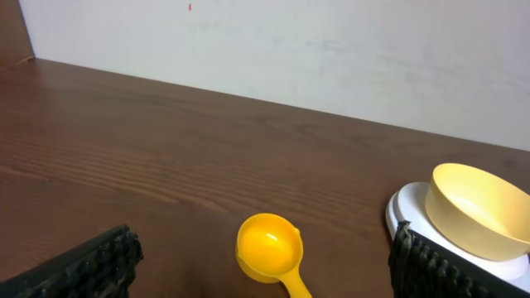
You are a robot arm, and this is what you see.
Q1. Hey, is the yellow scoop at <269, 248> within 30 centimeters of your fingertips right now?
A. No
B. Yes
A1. B.

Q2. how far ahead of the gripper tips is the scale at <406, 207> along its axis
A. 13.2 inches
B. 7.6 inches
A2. B.

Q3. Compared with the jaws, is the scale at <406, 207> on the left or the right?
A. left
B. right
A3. B.

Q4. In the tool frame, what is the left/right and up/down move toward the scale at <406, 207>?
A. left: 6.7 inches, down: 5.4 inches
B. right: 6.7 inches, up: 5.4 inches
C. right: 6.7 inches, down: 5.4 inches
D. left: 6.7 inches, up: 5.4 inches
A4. C.

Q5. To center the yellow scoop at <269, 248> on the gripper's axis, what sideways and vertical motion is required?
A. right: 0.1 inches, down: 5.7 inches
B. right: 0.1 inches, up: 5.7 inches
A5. A.

